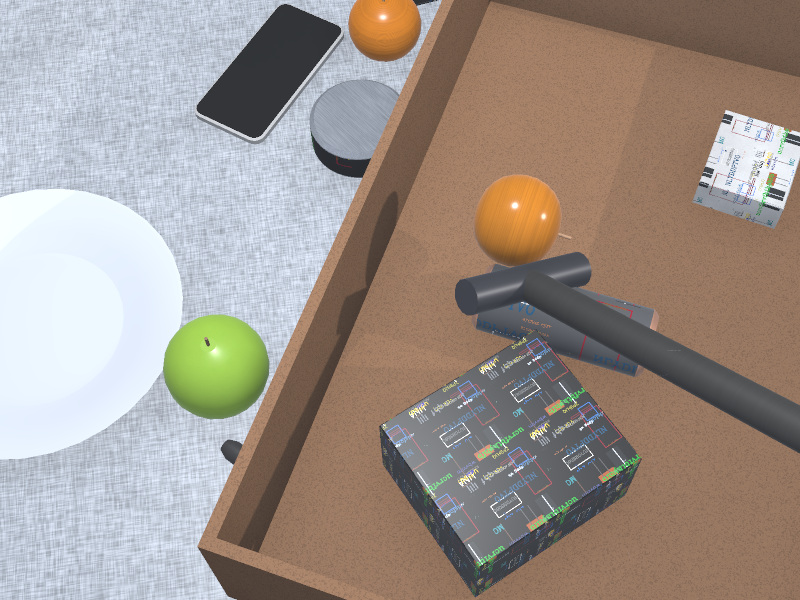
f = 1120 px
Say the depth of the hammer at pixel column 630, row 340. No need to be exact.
736 mm
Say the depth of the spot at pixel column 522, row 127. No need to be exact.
981 mm
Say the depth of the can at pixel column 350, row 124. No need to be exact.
946 mm
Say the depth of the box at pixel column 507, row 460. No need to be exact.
752 mm
